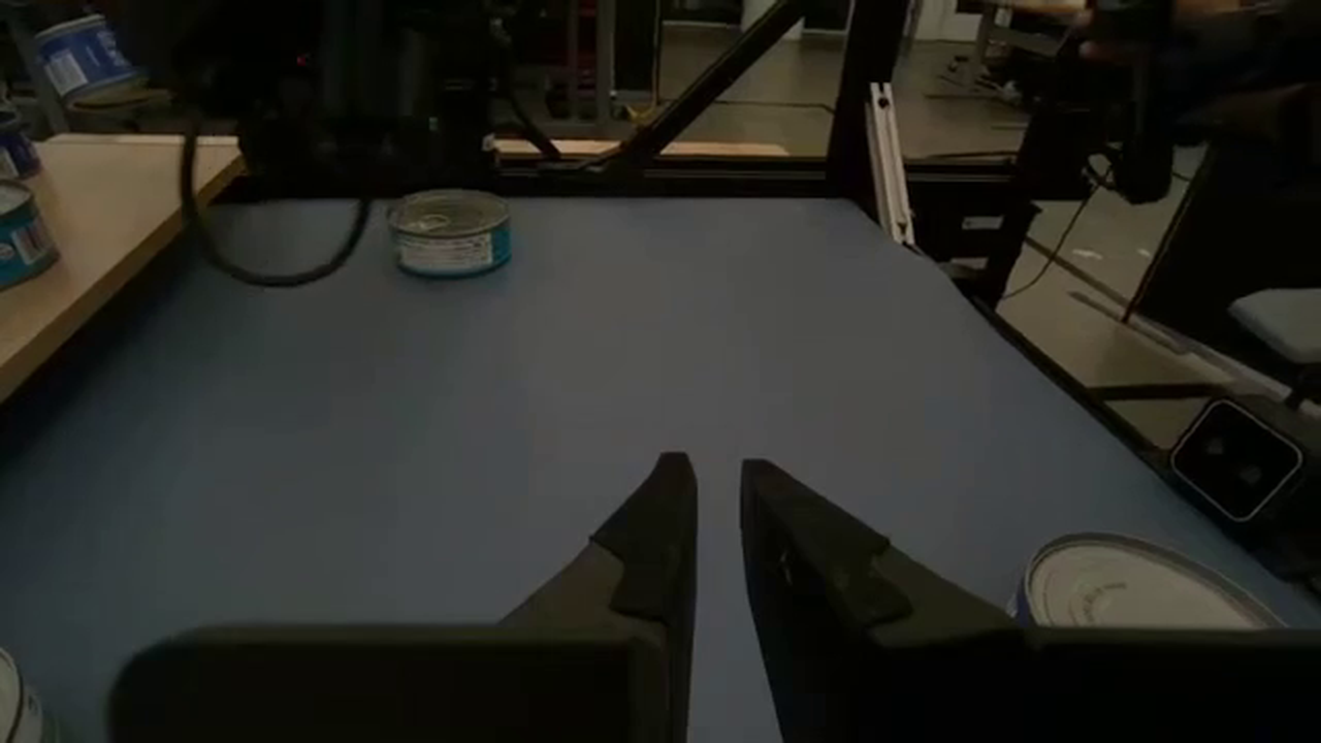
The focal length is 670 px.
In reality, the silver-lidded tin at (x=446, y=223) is 0.076 meters wide.
